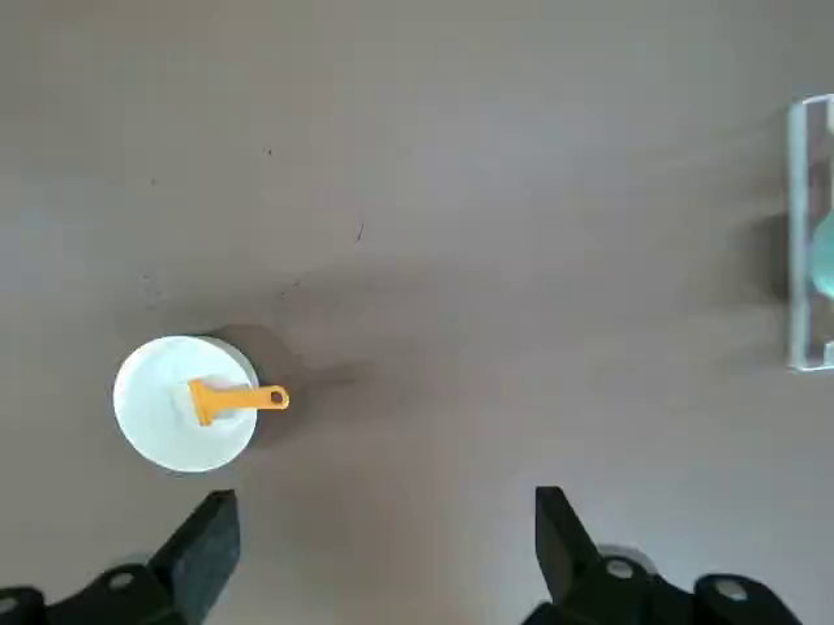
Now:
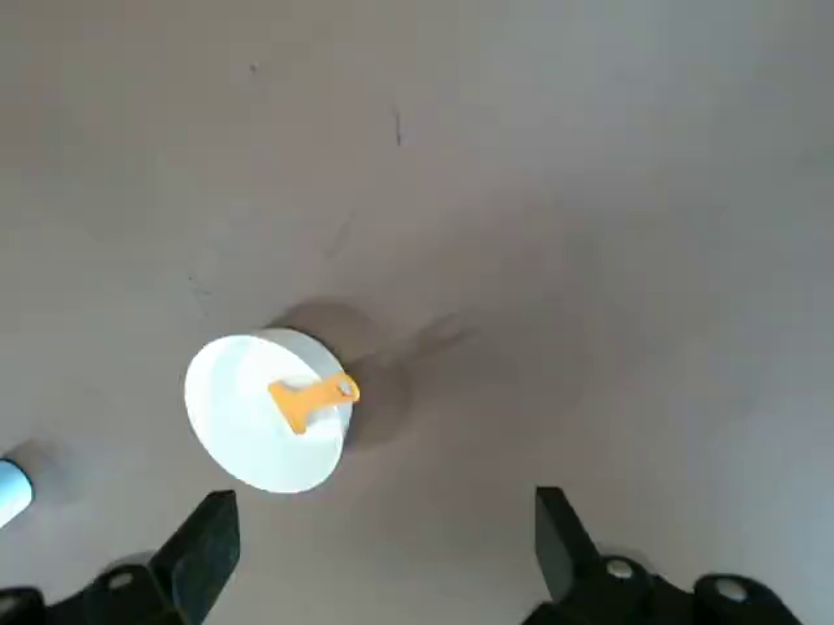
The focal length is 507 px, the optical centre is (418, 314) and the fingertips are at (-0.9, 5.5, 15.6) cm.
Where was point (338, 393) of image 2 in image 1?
[266, 400]
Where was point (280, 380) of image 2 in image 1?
[202, 380]
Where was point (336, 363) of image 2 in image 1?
[256, 378]
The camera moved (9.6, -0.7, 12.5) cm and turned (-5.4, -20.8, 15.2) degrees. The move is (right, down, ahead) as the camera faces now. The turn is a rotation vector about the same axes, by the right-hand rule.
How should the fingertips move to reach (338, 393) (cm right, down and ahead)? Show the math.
In image 1: (266, 400)
Lens distortion: small
Without the rotation = (266, 400) rotated by (5.4, 20.8, -15.2) degrees = (473, 361)
Parallax in x = 473 − 338 = 135 px
Pixels from centre = 473 − 418 = 55 px
Depth = (focal length × move right − pixels from centre × move ahead) ÷ parallax = (507 × 9.6 − 55 × 12.5) ÷ 135 = (4867.2 − 687.5) ÷ 135 = 4179.7 ÷ 135 = 31.0 cm
Right of the camera = (x − centre x) × depth ÷ focal length = (338 − 418) × 31.0 ÷ 507 = -4.9 cm
Down from the camera = (y − centre y) × depth ÷ focal length = (393 − 314) × 31.0 ÷ 507 = 4.8 cm
From the fingertips = (right, down, depth) − fingertips = (-4.9, 4.8, 31.0) − (-0.9, 5.5, 15.6) = (-4.0, -0.7, 15.4) cm
Between the fingers? no
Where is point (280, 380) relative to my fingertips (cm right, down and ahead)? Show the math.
In image 1: (202, 380)
Lens distortion: small
Without the rotation = (202, 380) rotated by (5.4, 20.8, -15.2) degrees = (413, 355)
Parallax in x = 413 − 280 = 133 px
Pixels from centre = 413 − 418 = -5 px
Depth = (focal length × move right − pixels from centre × move ahead) ÷ parallax = (507 × 9.6 − (-5) × 12.5) ÷ 133 = (4867.2 − (-62.5)) ÷ 133 = 4929.7 ÷ 133 = 37.1 cm
Right of the camera = (x − centre x) × depth ÷ focal length = (280 − 418) × 37.1 ÷ 507 = -10.1 cm
Down from the camera = (y − centre y) × depth ÷ focal length = (380 − 314) × 37.1 ÷ 507 = 4.8 cm
From the fingertips = (right, down, depth) − fingertips = (-10.1, 4.8, 37.1) − (-0.9, 5.5, 15.6) = (-9.2, -0.7, 21.5) cm
Between the fingers? no
